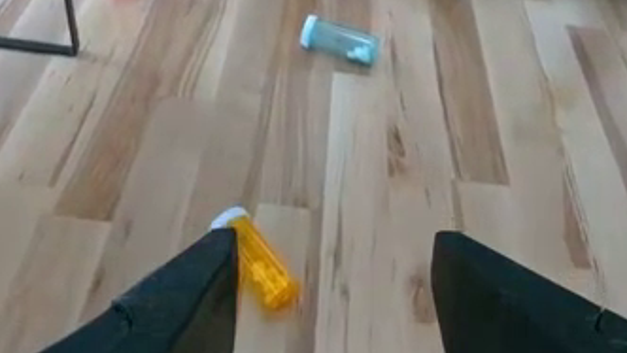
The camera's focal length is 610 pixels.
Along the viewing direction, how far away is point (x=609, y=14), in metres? 0.599 metres
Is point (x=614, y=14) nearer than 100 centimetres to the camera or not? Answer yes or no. yes
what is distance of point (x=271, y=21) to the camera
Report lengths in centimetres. 52.9 centimetres
